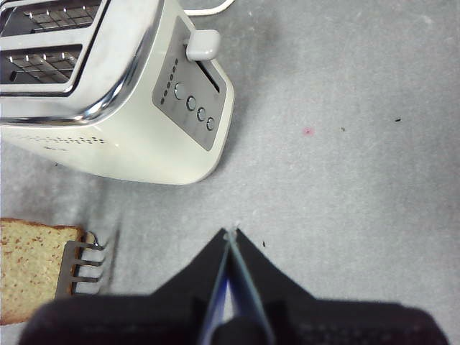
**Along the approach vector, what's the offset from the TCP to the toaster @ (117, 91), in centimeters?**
The toaster @ (117, 91) is 11.8 centimeters ahead.

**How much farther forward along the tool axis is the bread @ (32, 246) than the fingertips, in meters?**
0.198 meters along the approach axis.

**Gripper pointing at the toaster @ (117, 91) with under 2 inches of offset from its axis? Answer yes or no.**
no

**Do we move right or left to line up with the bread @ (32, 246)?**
Left!

